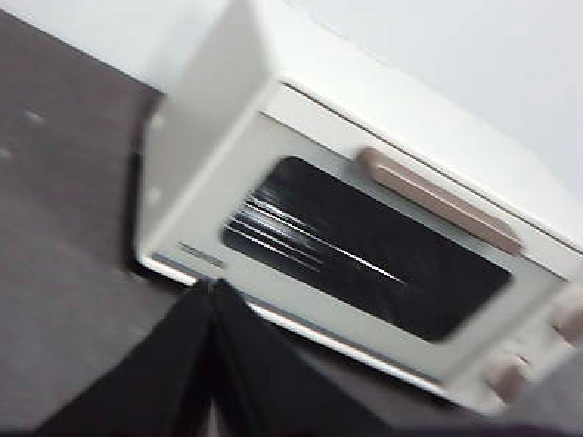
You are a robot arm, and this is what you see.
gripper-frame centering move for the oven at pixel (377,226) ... right: 12 centimeters, down: 14 centimeters
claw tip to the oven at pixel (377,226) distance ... 37 centimeters
